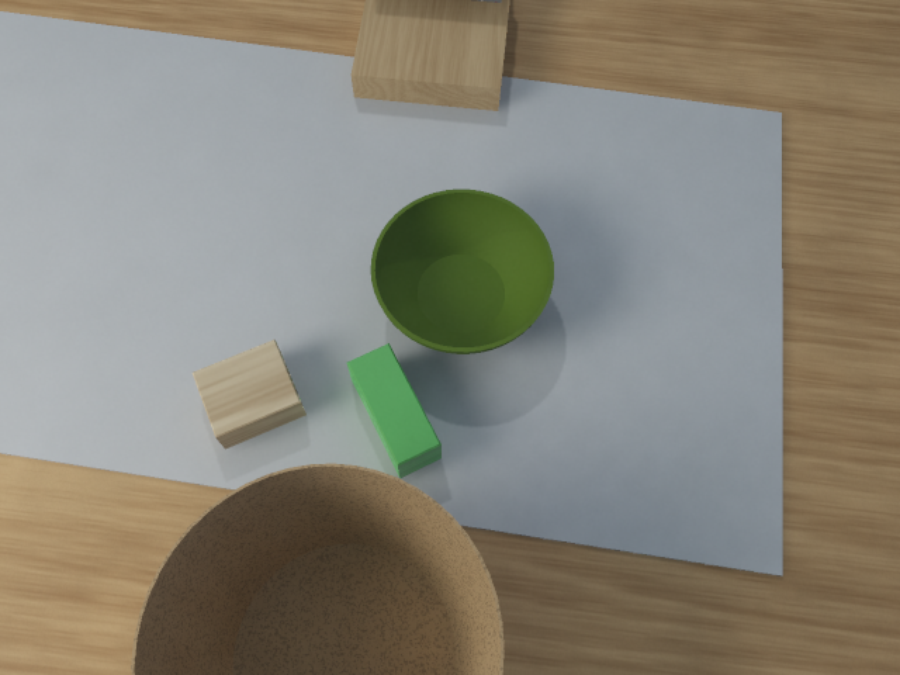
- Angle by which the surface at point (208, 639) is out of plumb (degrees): 13
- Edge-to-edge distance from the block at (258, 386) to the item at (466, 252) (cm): 5
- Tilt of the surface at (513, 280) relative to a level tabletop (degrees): 42
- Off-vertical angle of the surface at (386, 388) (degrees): 90
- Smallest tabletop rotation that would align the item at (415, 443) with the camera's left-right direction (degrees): 63
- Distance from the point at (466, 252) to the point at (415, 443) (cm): 11
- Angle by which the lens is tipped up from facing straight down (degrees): 23
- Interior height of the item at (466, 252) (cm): 3
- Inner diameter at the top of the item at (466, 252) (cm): 8
